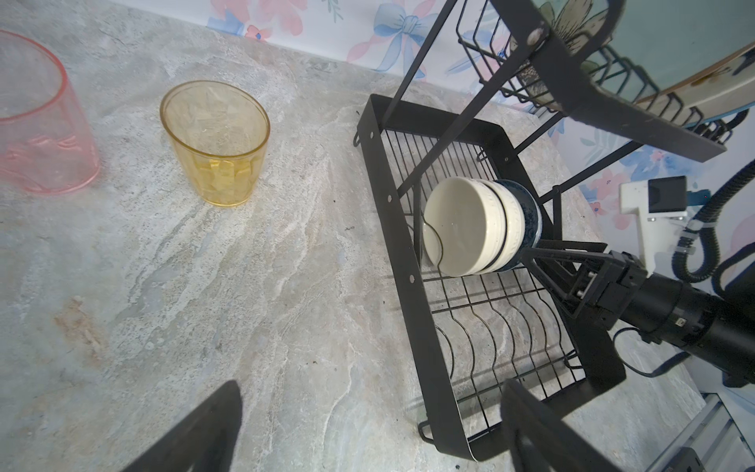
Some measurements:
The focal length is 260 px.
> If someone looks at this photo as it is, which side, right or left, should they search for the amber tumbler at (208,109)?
left
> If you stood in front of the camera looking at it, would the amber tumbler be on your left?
no
